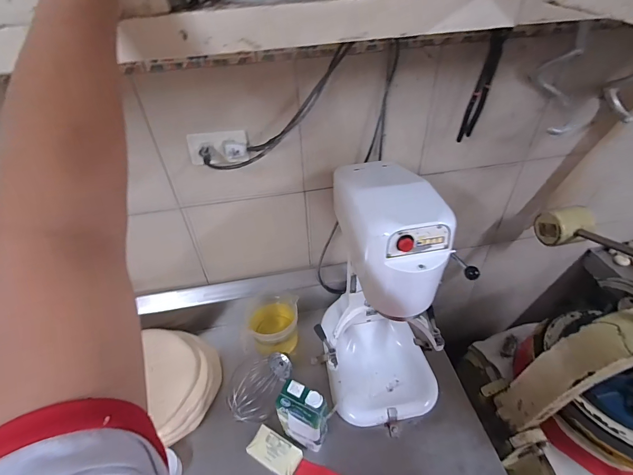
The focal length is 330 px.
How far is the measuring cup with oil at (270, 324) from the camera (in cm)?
94.8
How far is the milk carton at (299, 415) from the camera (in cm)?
73.5
